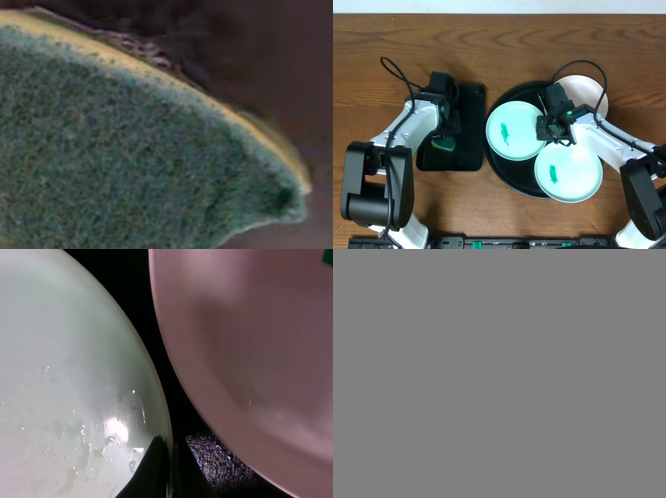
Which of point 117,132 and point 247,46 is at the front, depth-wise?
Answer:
Point 117,132
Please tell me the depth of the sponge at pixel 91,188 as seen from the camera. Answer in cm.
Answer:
7.4 cm
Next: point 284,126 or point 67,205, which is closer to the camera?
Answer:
Point 67,205
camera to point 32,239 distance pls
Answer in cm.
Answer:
7.4 cm
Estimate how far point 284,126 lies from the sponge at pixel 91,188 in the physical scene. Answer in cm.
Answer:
4.5 cm
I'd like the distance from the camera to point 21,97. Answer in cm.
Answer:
7.4 cm
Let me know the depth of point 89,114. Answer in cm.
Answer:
7.4 cm
